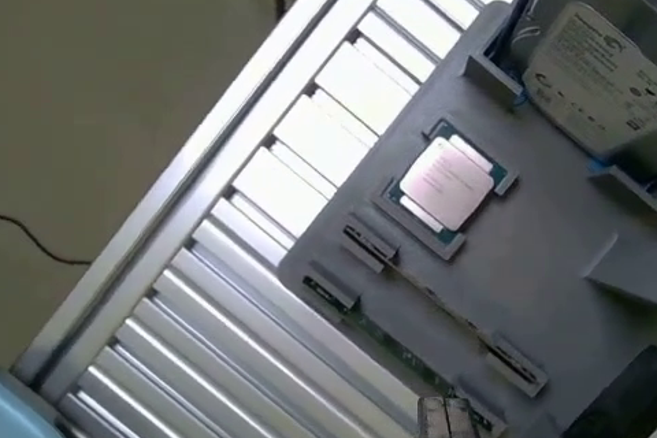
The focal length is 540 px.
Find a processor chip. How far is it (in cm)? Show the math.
Location: (446, 181)
Edges: (424, 211), (474, 151)
Apparent size = √((474 − 424)² + (211 − 151)²) = 78 px
Physical size ≈ 4.3 cm
Distance from the camera = focal length × physical size ÷ apparent size = 540 × 4.3 ÷ 78 = 29.8 cm
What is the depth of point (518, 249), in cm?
31.5
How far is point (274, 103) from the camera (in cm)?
32.3
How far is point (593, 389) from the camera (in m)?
0.32
